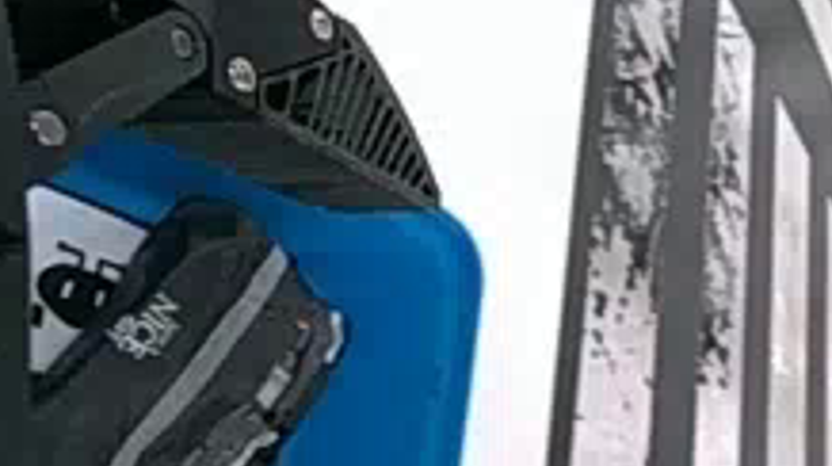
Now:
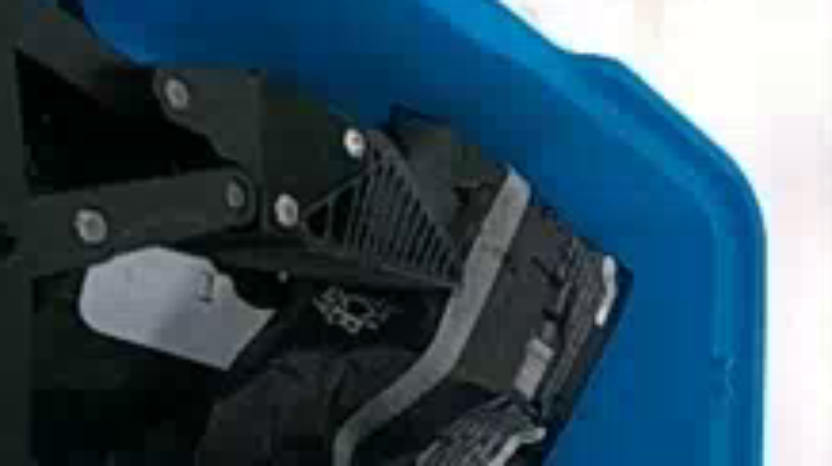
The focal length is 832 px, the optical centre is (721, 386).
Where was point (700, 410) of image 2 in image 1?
[418, 408]
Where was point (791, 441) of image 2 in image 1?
[504, 419]
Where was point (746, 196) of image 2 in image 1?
[469, 253]
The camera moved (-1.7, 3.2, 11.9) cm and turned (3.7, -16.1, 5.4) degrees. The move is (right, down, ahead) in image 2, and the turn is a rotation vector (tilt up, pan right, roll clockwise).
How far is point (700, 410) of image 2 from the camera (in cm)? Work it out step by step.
Same point in image 1: (418, 408)
Lens distortion: small
Without the rotation = (418, 408) rotated by (-3.7, 16.1, -5.4) degrees = (669, 476)
Parallax in y = 476 - 410 = 66 px
Pixels from centre = 476 - 386 = 90 px
Depth = (focal length * move down - pixels from centre * move ahead) / parallax = (832 * 3.2 - 90 * 11.9) / 66 = (2662.4 - 1071) / 66 = 1591.4 / 66 = 24.1 cm
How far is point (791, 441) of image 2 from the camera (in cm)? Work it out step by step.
Same point in image 1: (504, 419)
Lens distortion: small
Without the rotation = (504, 419) rotated by (-3.7, 16.1, -5.4) degrees = (748, 480)
Parallax in x = 748 - 791 = -43 px
Pixels from centre = 748 - 721 = 27 px
Depth = (focal length * move right - pixels from centre * move ahead) / parallax = (832 * (-1.7) - 27 * 11.9) / (-43) = (-1414.4 - 321.3) / (-43) = -1735.7 / (-43) = 40.4 cm
